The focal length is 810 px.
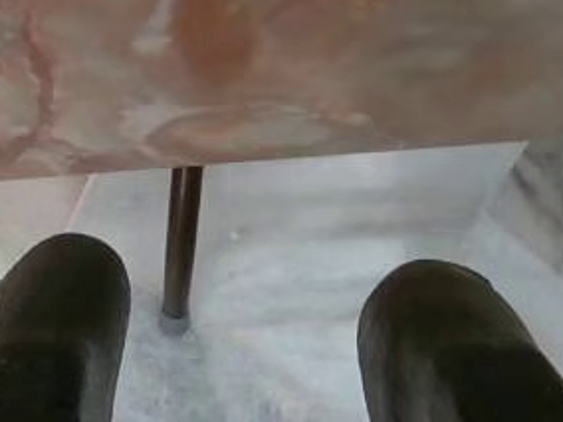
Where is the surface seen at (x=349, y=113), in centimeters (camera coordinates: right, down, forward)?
(3.3, -5.0, 42.4)

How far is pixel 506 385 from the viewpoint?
76 millimetres

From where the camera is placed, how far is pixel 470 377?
0.078 meters

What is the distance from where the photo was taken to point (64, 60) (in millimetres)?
334

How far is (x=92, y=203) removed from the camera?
689 millimetres

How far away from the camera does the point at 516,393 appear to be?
0.075m

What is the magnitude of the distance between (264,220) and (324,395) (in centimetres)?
15.7

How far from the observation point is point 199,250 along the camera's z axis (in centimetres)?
68.7

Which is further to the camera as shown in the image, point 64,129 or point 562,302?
point 562,302

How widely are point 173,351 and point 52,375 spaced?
0.603 meters

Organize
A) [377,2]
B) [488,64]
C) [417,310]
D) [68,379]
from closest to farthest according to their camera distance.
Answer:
[68,379] → [417,310] → [377,2] → [488,64]

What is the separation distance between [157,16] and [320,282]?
40.9cm

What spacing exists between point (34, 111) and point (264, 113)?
115 millimetres

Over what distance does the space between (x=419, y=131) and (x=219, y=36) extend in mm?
162

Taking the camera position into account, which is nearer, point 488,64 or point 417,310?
point 417,310

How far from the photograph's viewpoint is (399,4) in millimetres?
328

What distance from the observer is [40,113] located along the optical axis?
0.379 m

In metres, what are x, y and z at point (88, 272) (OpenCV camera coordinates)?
(-0.024, 0.007, 0.095)

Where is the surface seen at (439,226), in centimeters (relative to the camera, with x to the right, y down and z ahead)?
(13.3, 1.5, 71.5)

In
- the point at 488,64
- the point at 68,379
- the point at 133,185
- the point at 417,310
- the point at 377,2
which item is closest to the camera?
the point at 68,379

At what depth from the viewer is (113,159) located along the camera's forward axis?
44.0 centimetres

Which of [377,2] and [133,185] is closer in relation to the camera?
[377,2]

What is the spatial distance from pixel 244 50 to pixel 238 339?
367 mm
